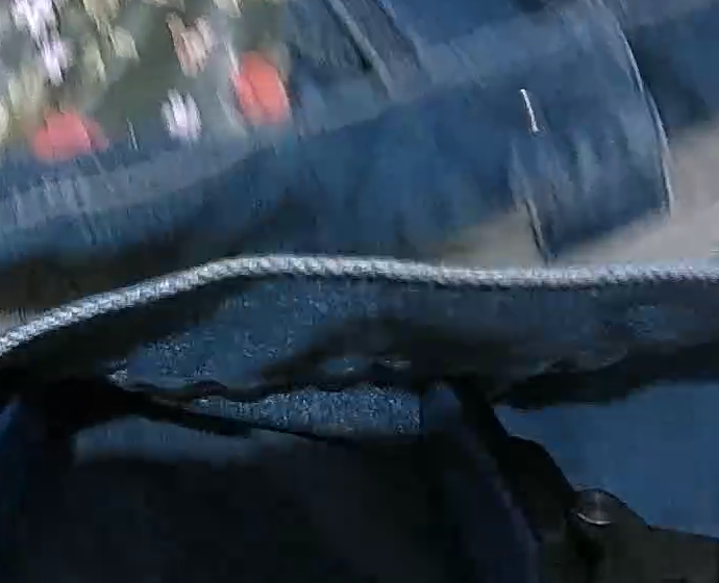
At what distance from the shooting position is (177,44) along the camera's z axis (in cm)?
18.8

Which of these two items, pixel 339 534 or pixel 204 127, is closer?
pixel 339 534

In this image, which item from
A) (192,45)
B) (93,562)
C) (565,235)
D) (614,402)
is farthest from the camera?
(192,45)

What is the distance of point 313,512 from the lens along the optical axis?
11.7 centimetres

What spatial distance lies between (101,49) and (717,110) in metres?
0.192

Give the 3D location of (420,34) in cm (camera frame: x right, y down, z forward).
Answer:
(1.8, -6.6, 15.7)

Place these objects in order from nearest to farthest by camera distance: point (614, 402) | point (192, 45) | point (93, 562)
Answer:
point (93, 562) → point (614, 402) → point (192, 45)

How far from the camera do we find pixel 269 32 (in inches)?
7.55

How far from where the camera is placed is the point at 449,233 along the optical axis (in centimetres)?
15.3

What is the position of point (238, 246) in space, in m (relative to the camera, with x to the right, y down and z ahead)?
(-0.026, -0.010, 0.135)

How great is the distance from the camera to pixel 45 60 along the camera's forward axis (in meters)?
0.176

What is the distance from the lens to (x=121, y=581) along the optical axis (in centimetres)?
10.5

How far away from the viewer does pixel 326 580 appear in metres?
0.110

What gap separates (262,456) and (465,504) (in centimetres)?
4.4

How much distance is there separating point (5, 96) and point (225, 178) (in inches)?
3.87

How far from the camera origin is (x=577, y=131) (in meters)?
0.153

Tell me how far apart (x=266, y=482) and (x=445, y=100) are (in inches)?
3.67

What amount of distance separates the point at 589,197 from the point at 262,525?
110 mm

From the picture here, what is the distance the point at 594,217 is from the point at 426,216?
4.6 centimetres

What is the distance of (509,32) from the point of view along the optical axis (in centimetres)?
15.6

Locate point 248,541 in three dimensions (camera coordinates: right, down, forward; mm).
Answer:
(-19, 47, 113)

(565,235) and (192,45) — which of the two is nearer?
(565,235)

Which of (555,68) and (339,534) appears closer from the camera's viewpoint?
(339,534)
